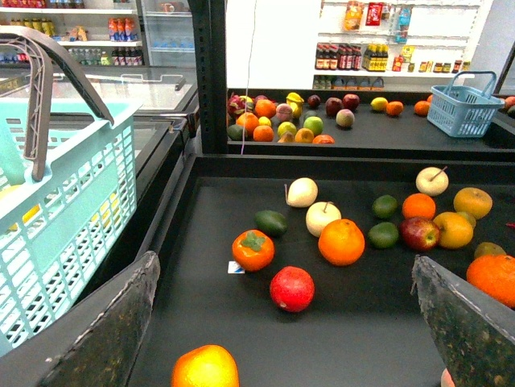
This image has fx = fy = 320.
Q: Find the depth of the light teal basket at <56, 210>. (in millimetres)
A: 330 millimetres
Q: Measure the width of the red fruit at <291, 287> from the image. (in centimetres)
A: 7.9 centimetres
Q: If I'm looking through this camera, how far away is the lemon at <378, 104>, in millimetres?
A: 1681 millimetres
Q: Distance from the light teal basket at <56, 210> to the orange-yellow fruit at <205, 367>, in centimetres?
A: 27.6 centimetres
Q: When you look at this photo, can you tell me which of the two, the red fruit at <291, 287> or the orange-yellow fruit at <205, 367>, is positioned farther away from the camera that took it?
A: the red fruit
